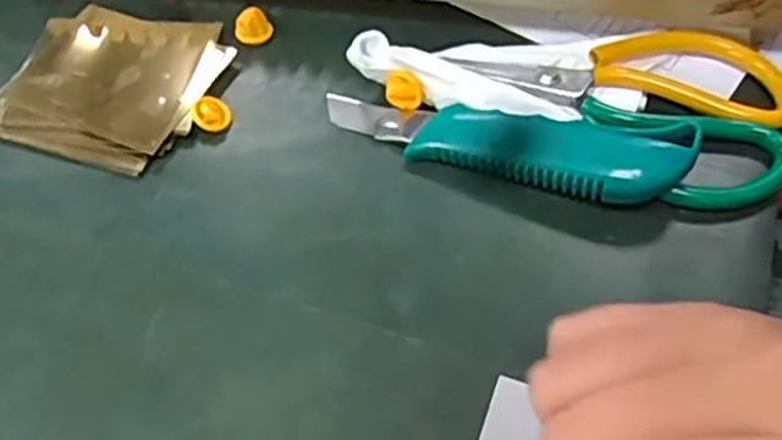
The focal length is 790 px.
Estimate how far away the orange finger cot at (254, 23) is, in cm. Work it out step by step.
Opposite edges: (234, 28), (274, 28)
Physical size parallel to the image plane ≈ 2.2 cm
Apparent size = 274 − 234 = 40 px
Depth = focal length × physical size / apparent size = 790 × 2.2 / 40 = 43.5 cm
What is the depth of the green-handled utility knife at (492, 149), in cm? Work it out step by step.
Opposite edges: (331, 121), (699, 151)
Physical size parallel to the image plane ≈ 17.8 cm
Apparent size = √((699 − 331)² + (151 − 121)²) = 369 px
Depth = focal length × physical size / apparent size = 790 × 17.8 / 369 = 38.1 cm
